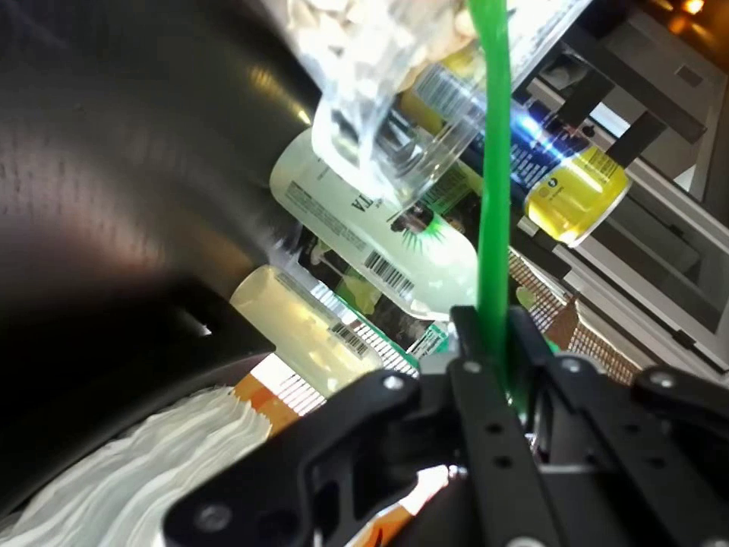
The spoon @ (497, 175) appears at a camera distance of 14.9cm.
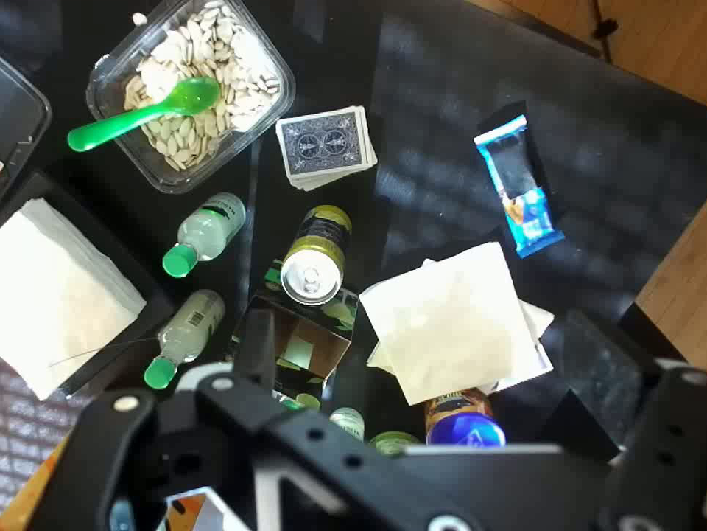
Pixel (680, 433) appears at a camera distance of 9.6cm.
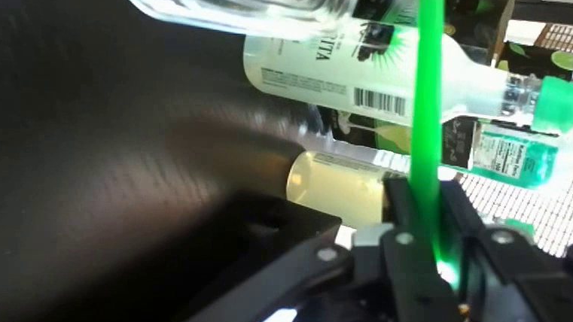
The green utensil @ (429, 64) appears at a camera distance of 14.9cm.
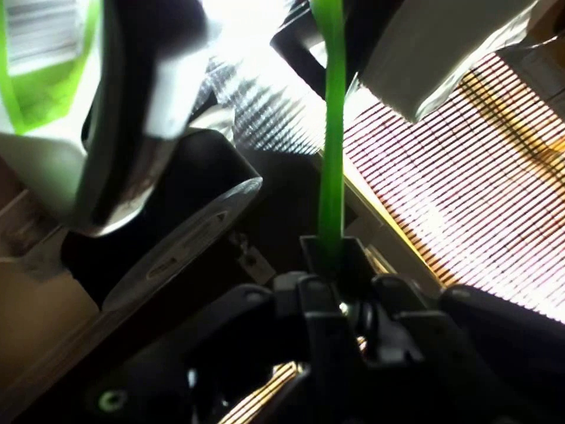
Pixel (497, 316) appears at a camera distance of 11.4cm.
